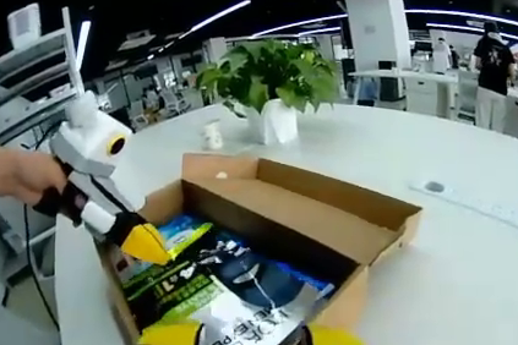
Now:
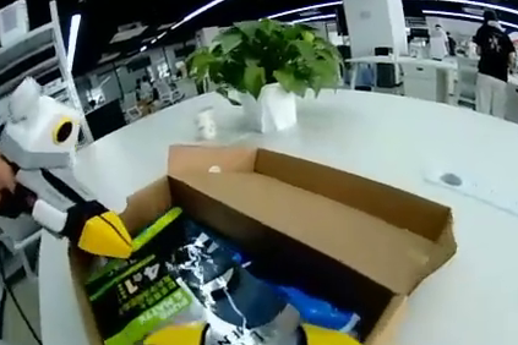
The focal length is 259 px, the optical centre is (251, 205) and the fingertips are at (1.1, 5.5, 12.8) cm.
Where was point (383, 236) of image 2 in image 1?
[364, 231]
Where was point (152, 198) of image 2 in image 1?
[167, 198]
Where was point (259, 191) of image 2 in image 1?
[263, 195]
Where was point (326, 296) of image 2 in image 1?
[310, 273]
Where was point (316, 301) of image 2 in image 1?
[304, 278]
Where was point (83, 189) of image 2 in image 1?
[123, 199]
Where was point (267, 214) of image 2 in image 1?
[266, 210]
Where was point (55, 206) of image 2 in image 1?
[105, 209]
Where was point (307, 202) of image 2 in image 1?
[304, 205]
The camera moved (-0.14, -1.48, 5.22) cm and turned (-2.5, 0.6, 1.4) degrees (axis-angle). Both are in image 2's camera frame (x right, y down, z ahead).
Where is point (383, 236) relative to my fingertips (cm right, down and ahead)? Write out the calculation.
Match in image 1: (364, 231)
Lens distortion: too large to triangulate
Estimated depth ≈ 20.8 cm
Right of the camera ≈ 11.8 cm
Down from the camera ≈ 2.8 cm
From the fingertips = (right, down, depth) - fingertips = (11.8, 2.8, 20.8) - (1.1, 5.5, 12.8) = (10.7, -2.7, 8.0) cm
Between the fingers? no
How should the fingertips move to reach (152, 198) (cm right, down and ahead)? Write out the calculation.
Match in image 1: (167, 198)
Lens distortion: too large to triangulate
Estimated depth ≈ 30.7 cm
Right of the camera ≈ -12.4 cm
Down from the camera ≈ -0.9 cm
From the fingertips = (right, down, depth) - fingertips = (-12.4, -0.9, 30.7) - (1.1, 5.5, 12.8) = (-13.5, -6.4, 17.9) cm
Between the fingers? no
